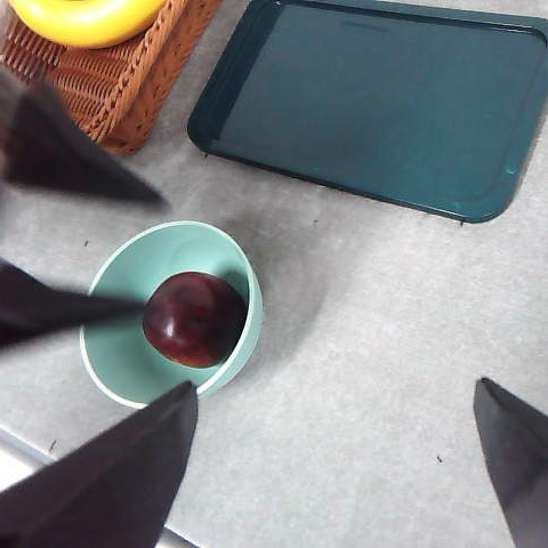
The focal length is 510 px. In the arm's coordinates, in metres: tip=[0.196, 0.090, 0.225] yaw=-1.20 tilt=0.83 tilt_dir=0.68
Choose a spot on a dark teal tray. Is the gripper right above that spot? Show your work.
Dark teal tray: at (384, 103)
Going straight down, the gripper lands at: (443, 458)
Offset right in the image ~ -0.023 m
Offset up in the image ~ 0.252 m
Image right, in the arm's axes = (cos(yaw), sin(yaw)) = (cos(-1.20), sin(-1.20)) = (0.362, -0.932)
Image up, in the arm's axes = (-sin(yaw), cos(yaw)) = (0.932, 0.362)
Move = offset right * image right + offset up * image up = -0.023 * (0.362, -0.932) + 0.252 * (0.932, 0.362) = (0.227, 0.113) m
Goal = tip + move = (0.196, 0.090) + (0.227, 0.113) = (0.423, 0.203) m
Length of the move = sqrt(0.227**2 + 0.113**2) = 0.254 m
Lined up (within 0.02 m)? 0.254 >= 0.02, so no
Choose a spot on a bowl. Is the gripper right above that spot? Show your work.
Bowl: at (115, 344)
Going straight down, the gripper lands at: (443, 458)
Offset right in the image ~ -0.191 m
Offset up in the image ~ 0.064 m
Image right, in the arm's axes = (cos(yaw), sin(yaw)) = (cos(-1.20), sin(-1.20)) = (0.362, -0.932)
Image up, in the arm's axes = (-sin(yaw), cos(yaw)) = (0.932, 0.362)
Move = offset right * image right + offset up * image up = -0.191 * (0.362, -0.932) + 0.064 * (0.932, 0.362) = (-0.009, 0.201) m
Goal = tip + move = (0.196, 0.090) + (-0.009, 0.201) = (0.187, 0.291) m
Length of the move = sqrt((-0.009)**2 + 0.201**2) = 0.201 m
Lined up (within 0.02 m)? 0.201 >= 0.02, so no
